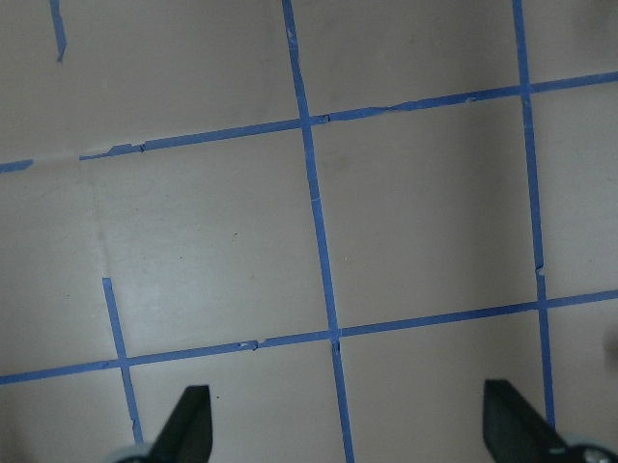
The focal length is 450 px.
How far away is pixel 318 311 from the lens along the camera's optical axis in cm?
51.1

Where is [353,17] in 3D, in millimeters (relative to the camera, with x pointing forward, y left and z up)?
(471, -41, 223)

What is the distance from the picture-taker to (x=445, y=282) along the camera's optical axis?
19.94 inches

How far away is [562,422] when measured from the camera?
528 mm

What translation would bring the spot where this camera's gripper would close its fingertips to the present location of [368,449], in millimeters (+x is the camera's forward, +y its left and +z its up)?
(373, -53, -205)

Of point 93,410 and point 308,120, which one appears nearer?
point 308,120

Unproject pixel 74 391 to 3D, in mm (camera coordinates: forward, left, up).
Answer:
(522, 282, -191)

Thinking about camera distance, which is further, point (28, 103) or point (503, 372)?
point (503, 372)

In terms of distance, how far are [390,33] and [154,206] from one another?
318mm

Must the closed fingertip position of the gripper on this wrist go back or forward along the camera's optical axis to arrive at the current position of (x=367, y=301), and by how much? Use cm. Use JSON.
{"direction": "forward", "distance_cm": 35.0}

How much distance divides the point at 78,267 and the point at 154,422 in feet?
0.667

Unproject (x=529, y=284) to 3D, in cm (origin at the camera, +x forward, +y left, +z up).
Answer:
(50.7, -24.4, -6.3)

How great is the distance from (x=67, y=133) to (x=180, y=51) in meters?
0.153

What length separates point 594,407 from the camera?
0.525m

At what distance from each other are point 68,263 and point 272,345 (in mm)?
250

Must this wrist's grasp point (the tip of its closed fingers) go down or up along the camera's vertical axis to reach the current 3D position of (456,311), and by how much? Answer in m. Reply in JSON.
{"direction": "down", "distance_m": 0.035}

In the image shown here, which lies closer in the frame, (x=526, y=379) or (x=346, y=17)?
(x=346, y=17)

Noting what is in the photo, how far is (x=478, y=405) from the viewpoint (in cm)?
52.5

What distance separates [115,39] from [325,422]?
0.489 meters

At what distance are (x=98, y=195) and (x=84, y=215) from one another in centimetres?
2.9

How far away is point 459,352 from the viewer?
1.696 feet

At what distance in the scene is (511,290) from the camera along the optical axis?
50.8cm

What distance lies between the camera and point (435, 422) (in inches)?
20.79

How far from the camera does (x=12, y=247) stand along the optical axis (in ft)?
1.643

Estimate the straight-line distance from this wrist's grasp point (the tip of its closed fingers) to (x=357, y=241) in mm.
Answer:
346
